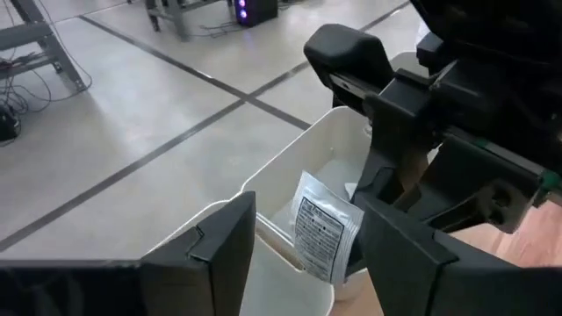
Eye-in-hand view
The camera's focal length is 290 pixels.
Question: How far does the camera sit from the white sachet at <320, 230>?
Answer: 10.9 centimetres

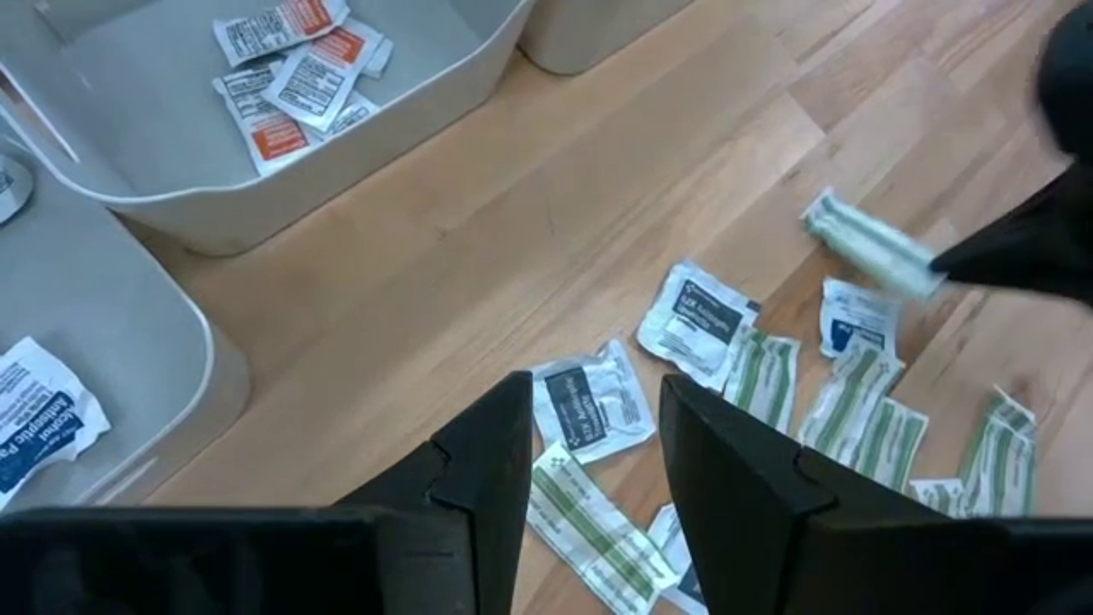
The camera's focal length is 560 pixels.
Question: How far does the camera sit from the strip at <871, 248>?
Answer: 32.2 centimetres

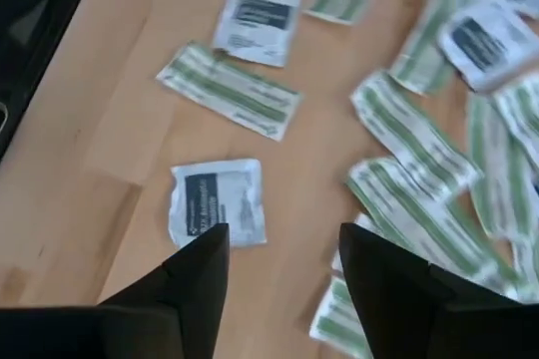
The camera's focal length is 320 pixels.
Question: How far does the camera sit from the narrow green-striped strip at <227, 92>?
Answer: 20.6 centimetres

